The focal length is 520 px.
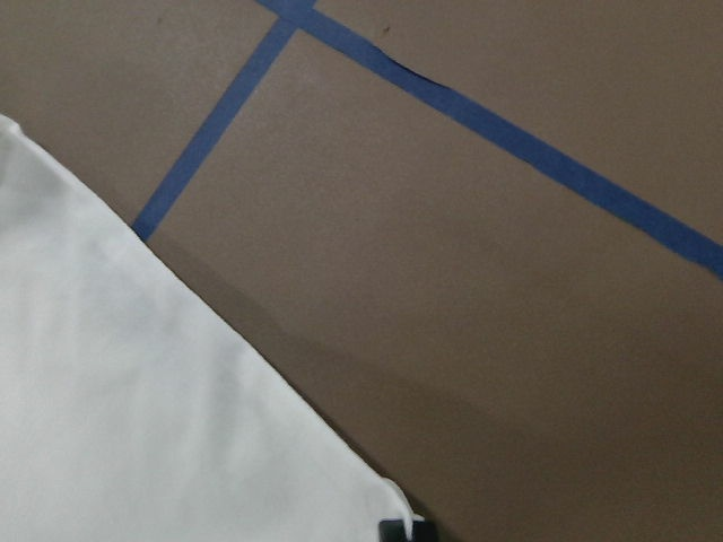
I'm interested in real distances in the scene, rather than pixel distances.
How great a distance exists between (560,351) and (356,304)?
73 mm

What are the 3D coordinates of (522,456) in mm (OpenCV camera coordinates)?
(53, 63, 174)

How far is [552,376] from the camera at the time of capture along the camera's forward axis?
0.577 ft

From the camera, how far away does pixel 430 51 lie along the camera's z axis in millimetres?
202

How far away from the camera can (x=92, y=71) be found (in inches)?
9.03

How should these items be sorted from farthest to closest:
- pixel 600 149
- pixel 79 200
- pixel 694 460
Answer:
pixel 79 200 → pixel 600 149 → pixel 694 460

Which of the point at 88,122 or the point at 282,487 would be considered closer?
the point at 282,487

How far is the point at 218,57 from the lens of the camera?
0.717 ft

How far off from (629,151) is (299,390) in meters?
0.145

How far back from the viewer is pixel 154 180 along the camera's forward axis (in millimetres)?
216

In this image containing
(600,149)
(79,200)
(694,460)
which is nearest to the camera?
(694,460)

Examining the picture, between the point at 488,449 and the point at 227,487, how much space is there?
9.2cm

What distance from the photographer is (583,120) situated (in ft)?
0.614

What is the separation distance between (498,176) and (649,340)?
0.075 metres

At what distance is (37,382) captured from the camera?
0.668 ft

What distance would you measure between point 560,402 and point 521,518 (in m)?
0.040

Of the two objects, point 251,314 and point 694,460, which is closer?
point 694,460

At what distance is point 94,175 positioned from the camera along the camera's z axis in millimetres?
221

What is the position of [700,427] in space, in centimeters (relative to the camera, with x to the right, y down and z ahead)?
(10.8, 5.0, 16.5)

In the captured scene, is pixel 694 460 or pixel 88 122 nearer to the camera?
pixel 694 460

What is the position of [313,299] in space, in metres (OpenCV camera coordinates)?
(-0.018, 0.011, 0.195)

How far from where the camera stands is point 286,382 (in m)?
0.192

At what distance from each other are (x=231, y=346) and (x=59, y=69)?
0.152m
